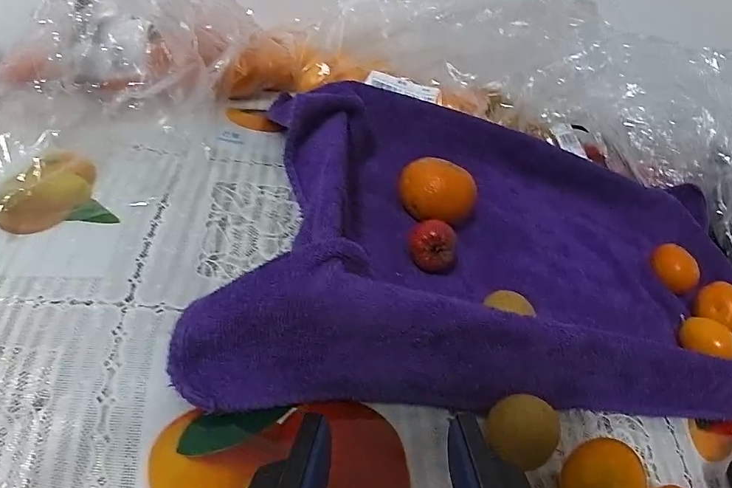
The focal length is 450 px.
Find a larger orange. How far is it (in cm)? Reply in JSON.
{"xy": [434, 187], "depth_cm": 22.5}
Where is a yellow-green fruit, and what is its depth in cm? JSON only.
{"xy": [521, 424], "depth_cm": 14.6}
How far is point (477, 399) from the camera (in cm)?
16.5
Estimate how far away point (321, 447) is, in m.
0.101
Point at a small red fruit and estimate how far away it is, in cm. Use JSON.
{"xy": [431, 241], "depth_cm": 20.2}
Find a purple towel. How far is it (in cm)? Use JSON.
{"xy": [341, 317], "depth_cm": 13.9}
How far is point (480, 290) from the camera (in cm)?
21.7
